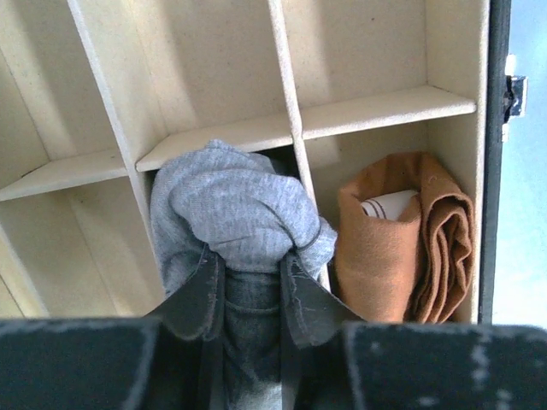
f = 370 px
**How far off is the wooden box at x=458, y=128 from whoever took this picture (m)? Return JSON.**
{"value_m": 0.131}

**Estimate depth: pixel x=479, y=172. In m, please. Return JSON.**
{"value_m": 0.125}

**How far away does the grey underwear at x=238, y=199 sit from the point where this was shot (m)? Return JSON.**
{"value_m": 0.119}

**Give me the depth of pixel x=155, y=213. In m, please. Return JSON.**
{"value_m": 0.130}

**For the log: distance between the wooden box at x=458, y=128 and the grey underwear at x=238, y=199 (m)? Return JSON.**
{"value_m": 0.082}

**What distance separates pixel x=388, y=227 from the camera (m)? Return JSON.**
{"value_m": 0.126}

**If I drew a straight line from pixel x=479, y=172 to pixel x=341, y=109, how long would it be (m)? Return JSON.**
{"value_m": 0.054}

